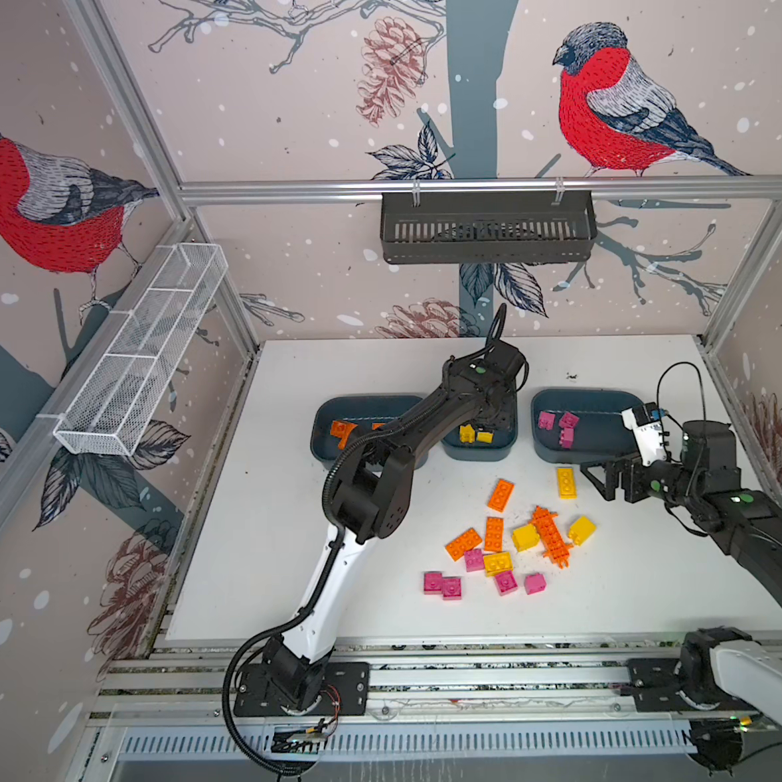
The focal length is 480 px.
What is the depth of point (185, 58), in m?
0.803
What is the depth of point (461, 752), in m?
0.696
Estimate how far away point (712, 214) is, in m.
1.035
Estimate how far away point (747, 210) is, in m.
1.019
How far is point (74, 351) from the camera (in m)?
0.727
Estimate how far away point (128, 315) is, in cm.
78.7
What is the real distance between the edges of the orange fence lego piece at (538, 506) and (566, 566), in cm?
11.7
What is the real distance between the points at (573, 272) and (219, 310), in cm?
85.5
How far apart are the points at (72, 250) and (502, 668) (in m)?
0.935
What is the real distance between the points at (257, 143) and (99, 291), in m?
0.393
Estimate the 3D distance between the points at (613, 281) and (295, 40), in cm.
81.0
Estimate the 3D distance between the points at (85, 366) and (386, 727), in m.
0.693
